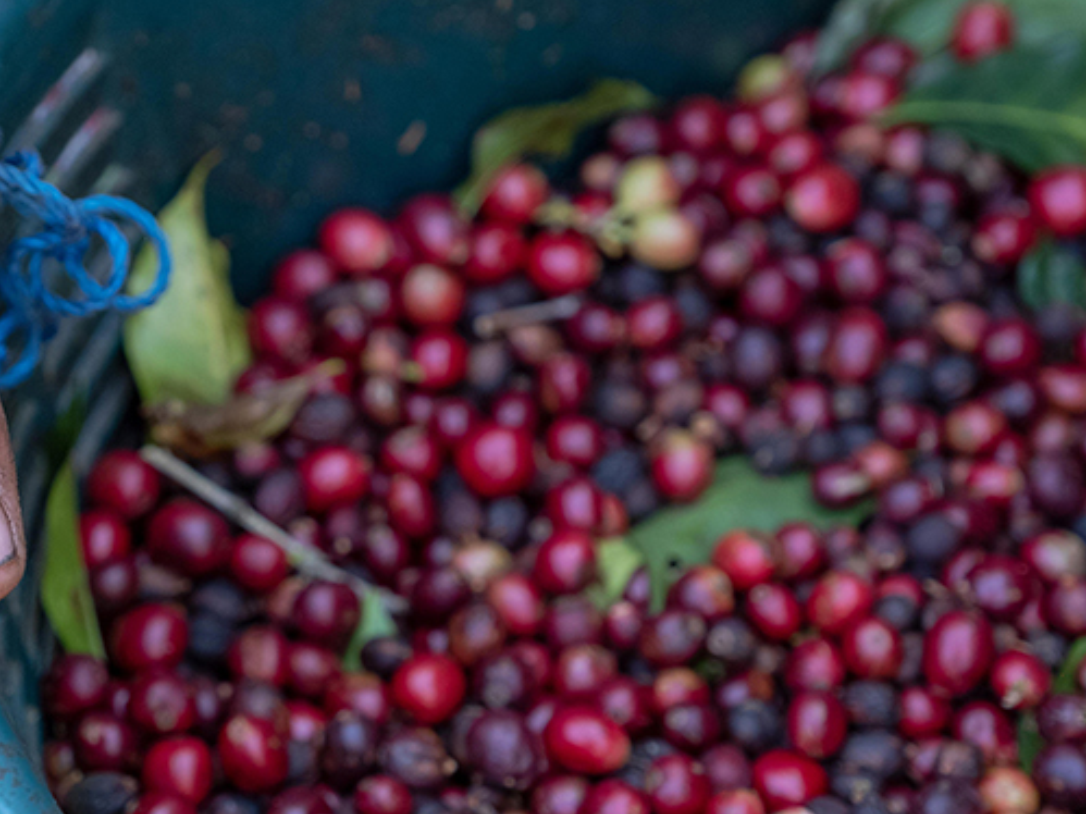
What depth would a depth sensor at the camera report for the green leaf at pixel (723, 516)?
46.6 centimeters
